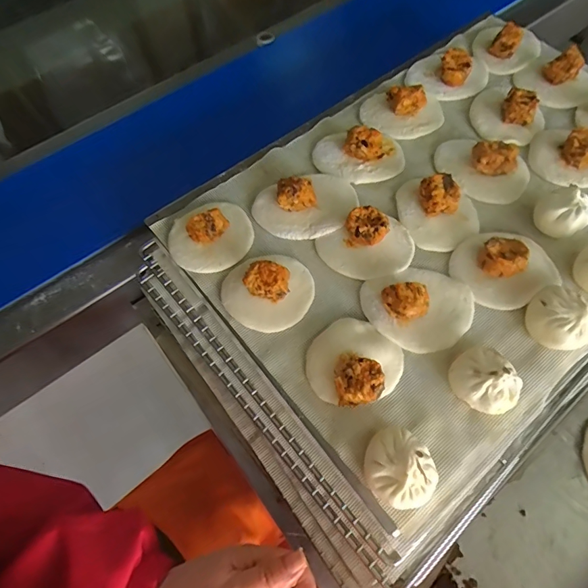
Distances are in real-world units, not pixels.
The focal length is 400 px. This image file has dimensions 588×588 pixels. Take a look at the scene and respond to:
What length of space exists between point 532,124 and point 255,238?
36.9 centimetres

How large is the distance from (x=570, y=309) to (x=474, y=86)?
333 millimetres

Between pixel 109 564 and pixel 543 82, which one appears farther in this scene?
pixel 543 82

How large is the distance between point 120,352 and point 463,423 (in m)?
1.083

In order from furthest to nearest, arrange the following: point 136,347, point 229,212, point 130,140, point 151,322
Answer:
point 136,347 → point 130,140 → point 151,322 → point 229,212

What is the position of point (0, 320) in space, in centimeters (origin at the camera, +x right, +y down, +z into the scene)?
(-35.6, 3.2, 48.5)

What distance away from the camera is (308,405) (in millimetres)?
363

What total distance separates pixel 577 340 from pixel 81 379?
1.244 metres

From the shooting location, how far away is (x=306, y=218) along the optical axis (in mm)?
441

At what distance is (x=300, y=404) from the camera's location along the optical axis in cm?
36.3

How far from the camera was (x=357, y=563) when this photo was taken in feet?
1.118

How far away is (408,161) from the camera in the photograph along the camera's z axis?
47.6 cm

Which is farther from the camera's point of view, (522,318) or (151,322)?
(151,322)

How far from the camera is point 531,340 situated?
384mm

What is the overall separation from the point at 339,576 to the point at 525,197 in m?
0.431

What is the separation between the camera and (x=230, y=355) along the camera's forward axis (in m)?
0.401

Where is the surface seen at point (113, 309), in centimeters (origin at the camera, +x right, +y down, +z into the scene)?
(-23.4, 2.1, 52.0)

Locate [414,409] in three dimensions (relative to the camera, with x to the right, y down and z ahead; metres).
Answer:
(0.108, 0.103, 0.357)

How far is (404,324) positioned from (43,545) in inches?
12.99

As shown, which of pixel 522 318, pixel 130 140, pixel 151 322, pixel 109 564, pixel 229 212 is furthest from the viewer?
pixel 130 140

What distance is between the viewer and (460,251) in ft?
1.382

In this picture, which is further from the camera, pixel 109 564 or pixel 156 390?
pixel 156 390

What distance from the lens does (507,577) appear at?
15.38 inches
